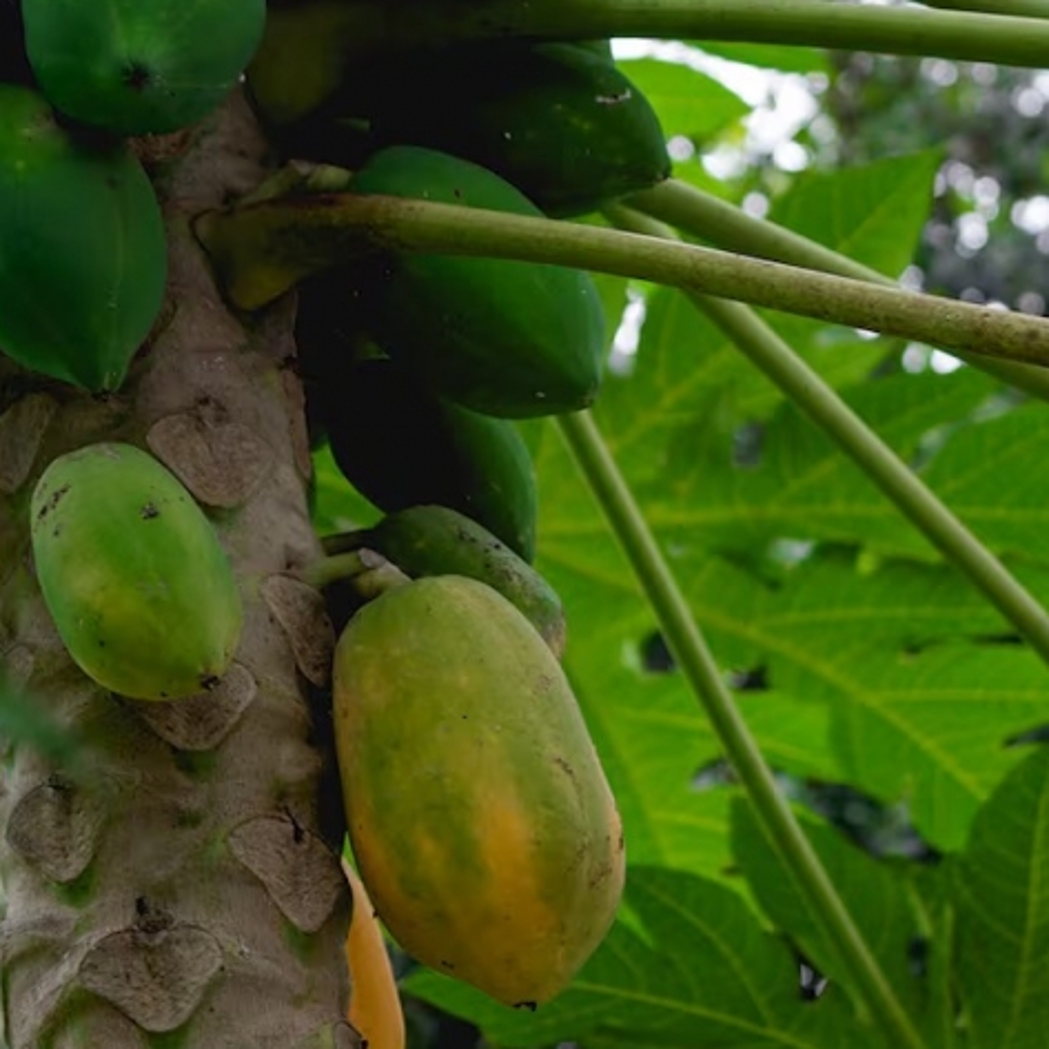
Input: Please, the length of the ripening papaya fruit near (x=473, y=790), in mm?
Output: 194 millimetres
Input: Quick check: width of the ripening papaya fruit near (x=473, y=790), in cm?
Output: 11.3 centimetres
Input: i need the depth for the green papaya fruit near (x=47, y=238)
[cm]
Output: 143.8 centimetres
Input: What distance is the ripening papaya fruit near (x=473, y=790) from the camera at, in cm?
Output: 141.9 centimetres
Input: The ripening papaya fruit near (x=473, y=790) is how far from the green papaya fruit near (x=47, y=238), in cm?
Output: 31.2 centimetres
